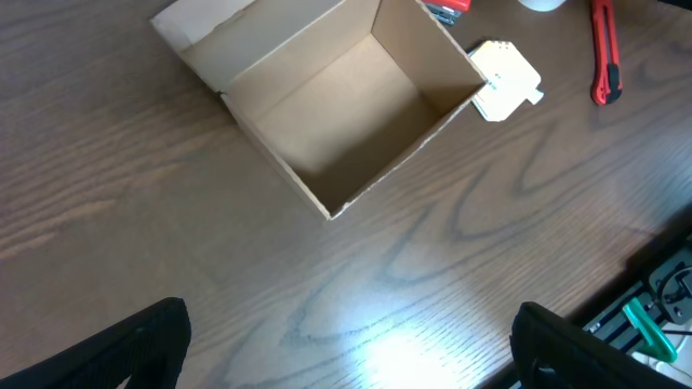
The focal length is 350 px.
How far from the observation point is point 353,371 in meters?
0.37

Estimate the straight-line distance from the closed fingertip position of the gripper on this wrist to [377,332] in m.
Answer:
0.31

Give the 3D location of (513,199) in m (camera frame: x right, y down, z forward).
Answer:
(0.194, 0.005, 0.414)

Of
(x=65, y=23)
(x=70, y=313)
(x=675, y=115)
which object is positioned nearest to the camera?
(x=70, y=313)

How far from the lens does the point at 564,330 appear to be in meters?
0.08

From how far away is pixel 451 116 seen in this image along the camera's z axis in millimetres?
309

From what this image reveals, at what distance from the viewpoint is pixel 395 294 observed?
38.4cm

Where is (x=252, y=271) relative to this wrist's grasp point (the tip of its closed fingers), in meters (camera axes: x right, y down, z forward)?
(-0.100, 0.046, 0.271)

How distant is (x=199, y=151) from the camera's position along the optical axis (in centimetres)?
37.1

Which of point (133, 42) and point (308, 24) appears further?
point (133, 42)

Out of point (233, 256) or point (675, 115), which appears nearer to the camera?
point (233, 256)

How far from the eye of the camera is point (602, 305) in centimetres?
40.5

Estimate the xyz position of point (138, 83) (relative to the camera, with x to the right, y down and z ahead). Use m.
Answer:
(-0.223, -0.119, 0.369)

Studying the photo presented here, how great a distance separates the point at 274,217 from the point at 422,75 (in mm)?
223

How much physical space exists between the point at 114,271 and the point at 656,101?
67.7 cm

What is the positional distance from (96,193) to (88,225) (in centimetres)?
3.2

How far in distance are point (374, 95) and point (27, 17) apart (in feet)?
1.22

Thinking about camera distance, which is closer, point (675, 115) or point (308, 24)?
point (308, 24)

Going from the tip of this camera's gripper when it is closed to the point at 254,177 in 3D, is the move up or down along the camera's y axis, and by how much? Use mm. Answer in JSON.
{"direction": "up", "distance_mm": 53}

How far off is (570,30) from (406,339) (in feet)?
1.43

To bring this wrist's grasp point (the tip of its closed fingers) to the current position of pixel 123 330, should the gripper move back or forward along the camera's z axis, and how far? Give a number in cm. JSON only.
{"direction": "back", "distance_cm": 2.2}

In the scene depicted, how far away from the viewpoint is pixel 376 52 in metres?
0.41

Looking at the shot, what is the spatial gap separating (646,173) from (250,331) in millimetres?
515

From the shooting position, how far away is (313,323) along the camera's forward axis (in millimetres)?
369

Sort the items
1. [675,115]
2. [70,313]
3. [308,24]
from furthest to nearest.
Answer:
[675,115]
[70,313]
[308,24]

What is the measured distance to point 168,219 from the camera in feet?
1.18

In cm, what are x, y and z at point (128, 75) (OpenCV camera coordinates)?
(-23.4, -12.8, 36.8)
